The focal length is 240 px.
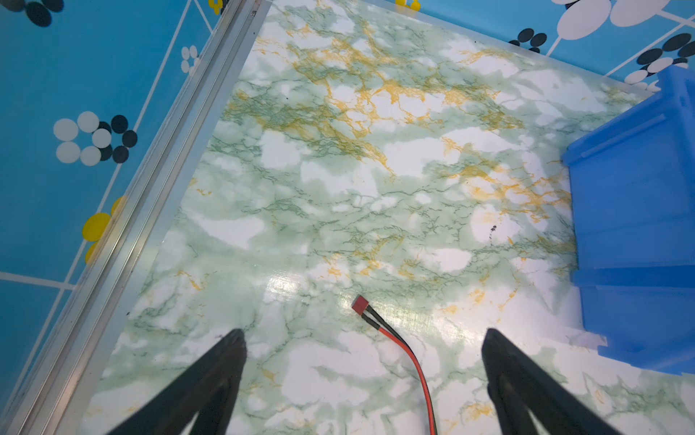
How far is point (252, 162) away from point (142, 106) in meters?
0.134

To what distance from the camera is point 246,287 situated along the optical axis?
22.7cm

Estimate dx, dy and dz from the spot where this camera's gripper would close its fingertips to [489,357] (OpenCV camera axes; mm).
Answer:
(49, 1, -6)

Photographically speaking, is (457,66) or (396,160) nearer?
(396,160)

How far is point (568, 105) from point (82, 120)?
55.3 cm

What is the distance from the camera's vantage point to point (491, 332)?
8.9 centimetres

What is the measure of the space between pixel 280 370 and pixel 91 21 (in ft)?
1.044

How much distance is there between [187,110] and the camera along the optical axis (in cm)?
29.3

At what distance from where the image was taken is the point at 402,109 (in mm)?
298

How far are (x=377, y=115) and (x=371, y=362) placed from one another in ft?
0.808

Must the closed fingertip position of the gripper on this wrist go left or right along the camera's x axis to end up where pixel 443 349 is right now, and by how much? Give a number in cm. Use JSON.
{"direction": "right", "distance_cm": 8.7}

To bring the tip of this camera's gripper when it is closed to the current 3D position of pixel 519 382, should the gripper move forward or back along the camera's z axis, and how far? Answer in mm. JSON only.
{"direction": "back", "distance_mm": 23}

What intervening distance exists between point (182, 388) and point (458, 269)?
0.249m

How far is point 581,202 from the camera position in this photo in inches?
11.18

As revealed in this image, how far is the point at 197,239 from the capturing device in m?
0.231

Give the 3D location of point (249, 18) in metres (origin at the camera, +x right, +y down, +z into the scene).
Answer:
(-0.137, -0.228, 0.314)

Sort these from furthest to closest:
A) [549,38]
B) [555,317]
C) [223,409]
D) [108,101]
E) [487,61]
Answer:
[549,38], [487,61], [555,317], [108,101], [223,409]

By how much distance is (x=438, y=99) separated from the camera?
30.8 centimetres

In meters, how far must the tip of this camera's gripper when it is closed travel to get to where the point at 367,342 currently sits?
0.152

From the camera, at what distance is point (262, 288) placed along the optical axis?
0.752 feet

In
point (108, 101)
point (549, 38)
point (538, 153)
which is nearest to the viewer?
point (108, 101)

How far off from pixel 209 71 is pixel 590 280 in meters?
0.485

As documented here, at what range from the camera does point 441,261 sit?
0.259 m

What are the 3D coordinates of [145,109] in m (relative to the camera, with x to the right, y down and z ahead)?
(-0.230, -0.099, 0.266)

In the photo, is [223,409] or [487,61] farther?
[487,61]

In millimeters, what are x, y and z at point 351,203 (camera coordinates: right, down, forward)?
(-4, -4, 261)
